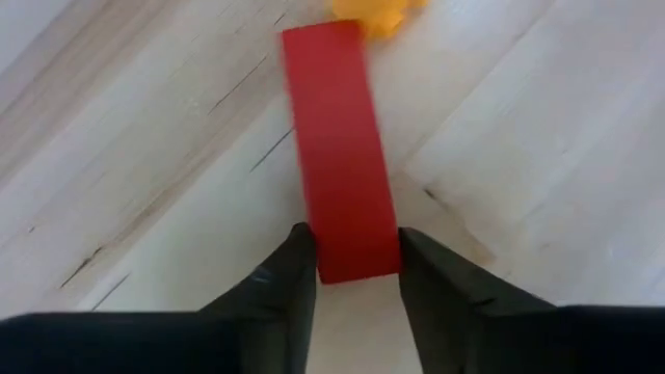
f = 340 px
From this vantage point, how far off is the long red bar block seen at 341,156, in inches? Format: JSON -> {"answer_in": 3.7}
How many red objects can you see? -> I can see one red object.
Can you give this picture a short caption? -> Gripper fingers beside a red block on pale wood
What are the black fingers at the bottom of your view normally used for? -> They are normally used for grasping and holding things.
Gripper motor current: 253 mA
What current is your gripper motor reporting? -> My gripper motor is reporting 253 mA.
Is the gap between the camera and the point at 455,171 smaller than 2.5 in? Format: JSON -> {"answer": false}
distance from camera to the point at 605,221, in inches? Format: JSON -> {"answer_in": 4.0}
